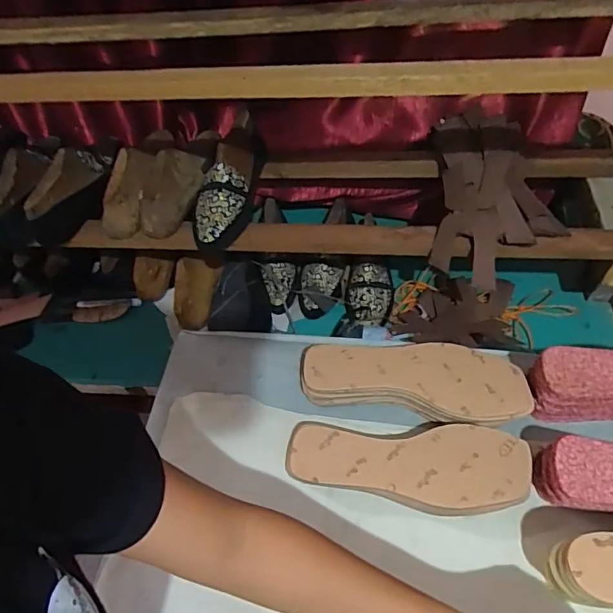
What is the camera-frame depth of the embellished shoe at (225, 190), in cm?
73.3
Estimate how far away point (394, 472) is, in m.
0.515
